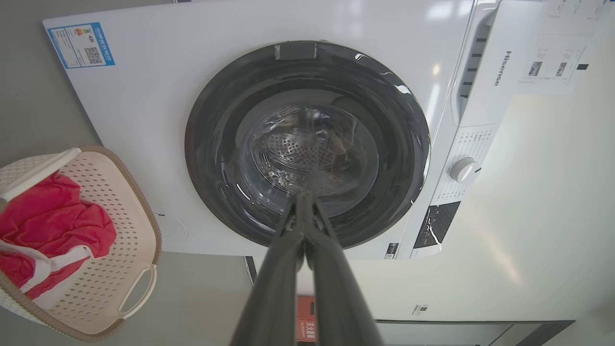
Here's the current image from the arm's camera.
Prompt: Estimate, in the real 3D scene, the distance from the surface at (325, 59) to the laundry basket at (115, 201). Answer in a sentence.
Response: Taking depth into account, the surface at (325, 59) and the laundry basket at (115, 201) are 0.490 metres apart.

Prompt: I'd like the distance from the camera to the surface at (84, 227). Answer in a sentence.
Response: The z-distance from the camera to the surface at (84, 227) is 0.409 metres.

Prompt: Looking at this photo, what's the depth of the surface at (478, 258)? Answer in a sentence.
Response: Along the camera's viewing axis, the surface at (478, 258) is 1.010 metres out.

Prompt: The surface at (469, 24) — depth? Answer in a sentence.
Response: Along the camera's viewing axis, the surface at (469, 24) is 0.341 metres out.

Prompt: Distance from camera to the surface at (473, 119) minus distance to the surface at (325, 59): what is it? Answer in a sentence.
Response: Depth-wise, the surface at (473, 119) exceeds the surface at (325, 59) by 0.068 metres.

